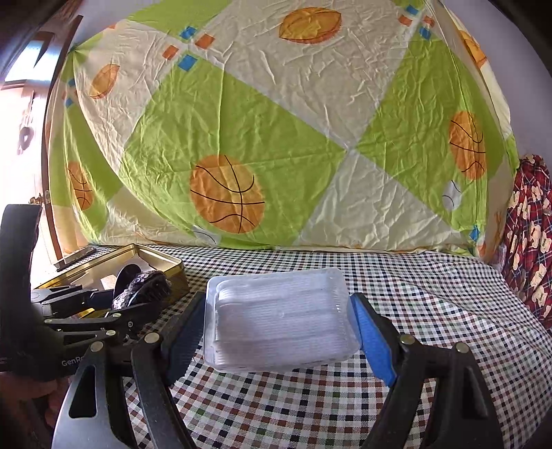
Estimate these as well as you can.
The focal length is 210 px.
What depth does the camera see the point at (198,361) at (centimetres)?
18.4 centimetres
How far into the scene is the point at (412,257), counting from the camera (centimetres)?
37.5 centimetres
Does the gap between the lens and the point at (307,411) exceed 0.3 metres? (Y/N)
N
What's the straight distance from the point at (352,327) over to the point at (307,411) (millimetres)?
106 millimetres
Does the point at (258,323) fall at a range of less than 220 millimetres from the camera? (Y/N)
Y
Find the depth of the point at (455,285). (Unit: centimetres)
27.0 centimetres
